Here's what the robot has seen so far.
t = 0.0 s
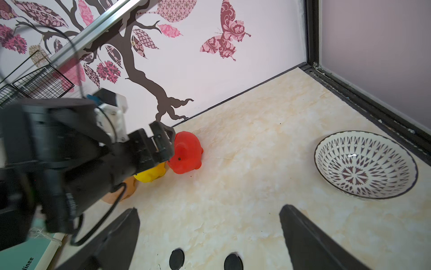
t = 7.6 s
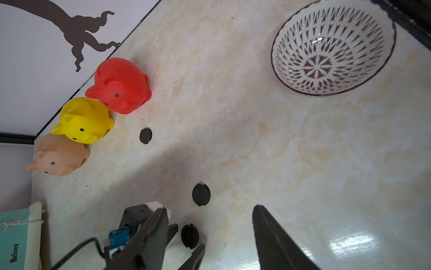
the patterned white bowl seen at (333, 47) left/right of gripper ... right
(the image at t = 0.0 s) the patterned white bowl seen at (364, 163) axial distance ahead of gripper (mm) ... 157
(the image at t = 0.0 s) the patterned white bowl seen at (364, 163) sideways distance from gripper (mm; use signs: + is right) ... +276
